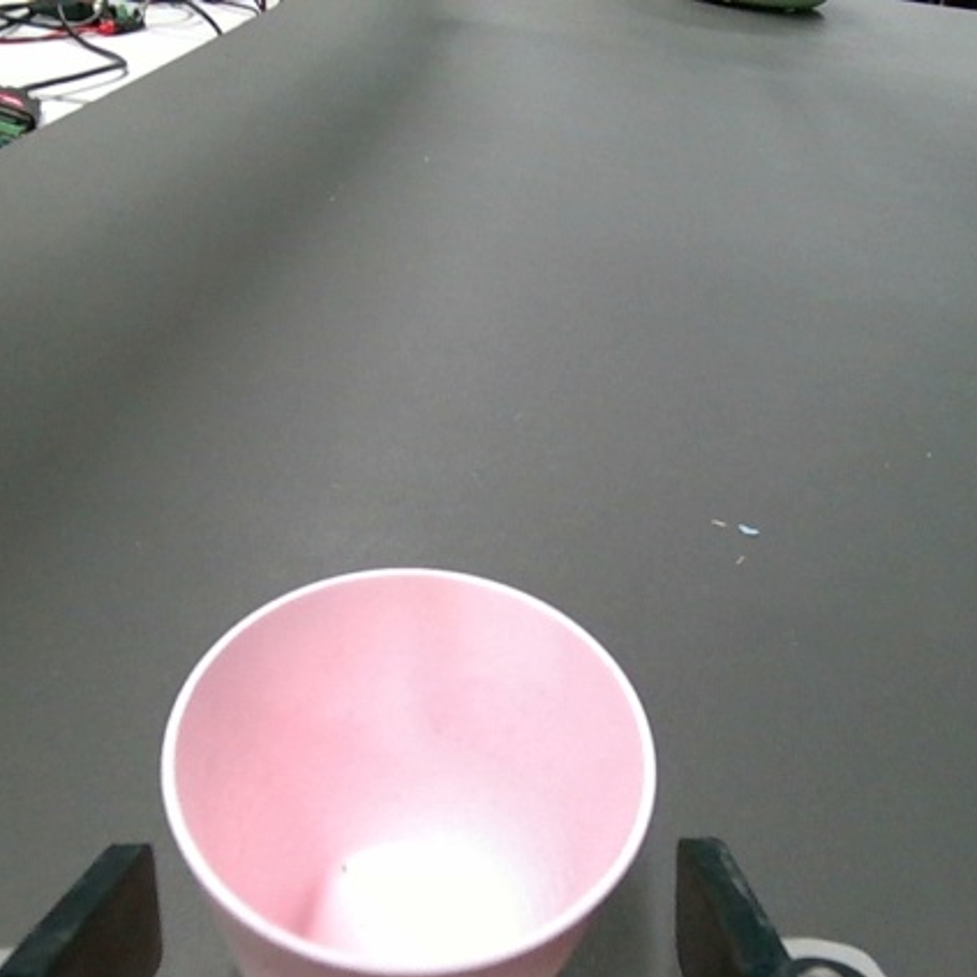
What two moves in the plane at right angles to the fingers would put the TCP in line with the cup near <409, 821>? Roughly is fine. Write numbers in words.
five millimetres left, one millimetre up
